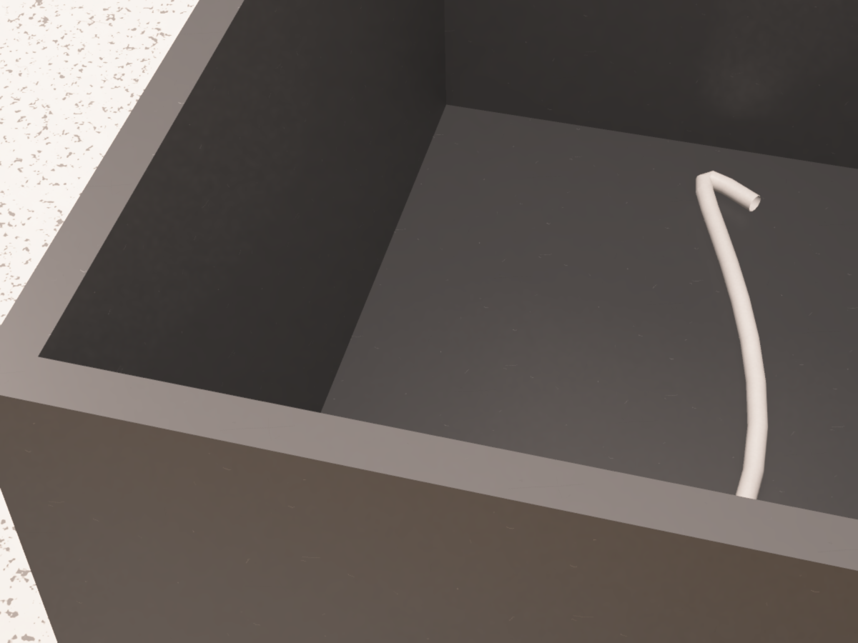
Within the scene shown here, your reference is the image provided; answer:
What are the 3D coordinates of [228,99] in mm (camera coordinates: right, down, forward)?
(-46, -50, 362)

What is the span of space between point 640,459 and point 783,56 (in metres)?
0.154

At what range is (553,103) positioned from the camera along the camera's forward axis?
0.579m

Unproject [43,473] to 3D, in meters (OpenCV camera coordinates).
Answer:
(-0.072, 0.028, 0.297)

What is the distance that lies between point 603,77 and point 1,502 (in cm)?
25.2

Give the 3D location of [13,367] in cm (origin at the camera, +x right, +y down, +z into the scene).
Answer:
(-7.5, 0.8, 28.7)

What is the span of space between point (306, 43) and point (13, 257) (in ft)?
0.599

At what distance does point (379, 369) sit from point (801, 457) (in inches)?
5.24

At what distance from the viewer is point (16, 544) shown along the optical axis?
0.467 meters

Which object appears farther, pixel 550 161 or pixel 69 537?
pixel 550 161

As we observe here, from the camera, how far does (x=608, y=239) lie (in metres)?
0.542

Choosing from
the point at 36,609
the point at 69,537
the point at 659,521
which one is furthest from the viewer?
the point at 36,609

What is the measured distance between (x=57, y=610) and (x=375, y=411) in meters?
0.172

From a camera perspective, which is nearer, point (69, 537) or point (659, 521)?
point (659, 521)

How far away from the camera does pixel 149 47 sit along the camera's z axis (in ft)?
2.051

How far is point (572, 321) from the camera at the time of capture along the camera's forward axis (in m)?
0.517

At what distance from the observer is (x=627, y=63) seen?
1.827 feet

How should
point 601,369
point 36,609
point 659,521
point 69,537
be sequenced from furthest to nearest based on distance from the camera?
1. point 601,369
2. point 36,609
3. point 69,537
4. point 659,521

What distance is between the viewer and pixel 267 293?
417mm

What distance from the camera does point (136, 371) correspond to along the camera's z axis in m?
0.337

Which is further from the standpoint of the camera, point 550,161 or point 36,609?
point 550,161

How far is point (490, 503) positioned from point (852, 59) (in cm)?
31.8

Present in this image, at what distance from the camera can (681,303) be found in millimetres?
521
